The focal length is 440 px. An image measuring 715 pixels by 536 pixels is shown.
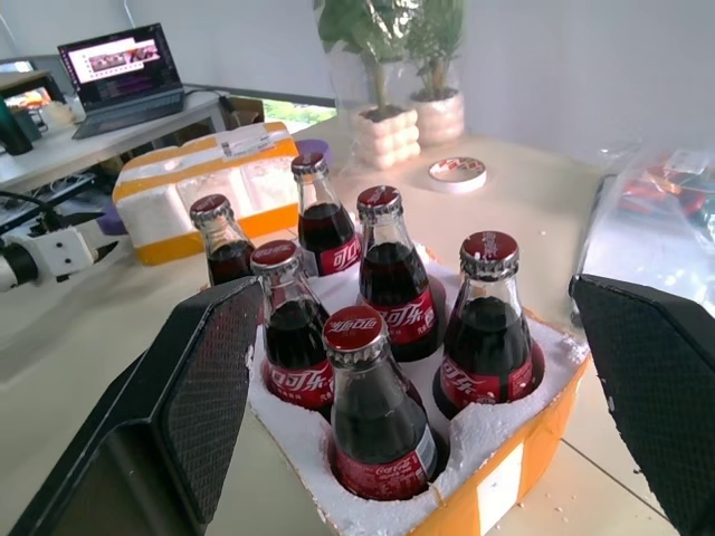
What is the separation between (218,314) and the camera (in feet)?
0.248

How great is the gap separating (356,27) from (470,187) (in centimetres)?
26.8

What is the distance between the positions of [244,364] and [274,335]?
0.568 feet

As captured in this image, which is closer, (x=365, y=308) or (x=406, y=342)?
(x=365, y=308)

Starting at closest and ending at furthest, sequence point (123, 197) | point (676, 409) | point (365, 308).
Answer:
point (676, 409) < point (365, 308) < point (123, 197)

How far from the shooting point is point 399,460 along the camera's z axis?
0.667 ft

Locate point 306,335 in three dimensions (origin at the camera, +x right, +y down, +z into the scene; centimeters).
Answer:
(-2.6, 3.9, 25.4)

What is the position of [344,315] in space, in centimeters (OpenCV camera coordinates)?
(-0.3, 2.1, 19.0)

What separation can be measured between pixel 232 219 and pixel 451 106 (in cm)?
53.1

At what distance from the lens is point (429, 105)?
2.336ft

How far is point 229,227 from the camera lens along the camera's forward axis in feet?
1.045

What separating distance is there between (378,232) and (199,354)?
21.5 cm

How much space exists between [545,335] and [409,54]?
0.530m

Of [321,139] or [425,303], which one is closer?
[425,303]

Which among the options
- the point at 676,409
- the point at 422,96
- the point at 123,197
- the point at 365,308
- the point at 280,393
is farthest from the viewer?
the point at 422,96

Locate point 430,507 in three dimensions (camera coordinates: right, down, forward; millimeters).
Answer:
(35, 107, 196)

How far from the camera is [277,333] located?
256 mm

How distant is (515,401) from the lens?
9.15 inches

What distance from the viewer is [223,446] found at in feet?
0.248

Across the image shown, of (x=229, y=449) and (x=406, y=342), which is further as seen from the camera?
(x=406, y=342)

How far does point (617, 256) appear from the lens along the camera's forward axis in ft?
1.343

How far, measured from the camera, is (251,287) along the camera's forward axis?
0.299ft
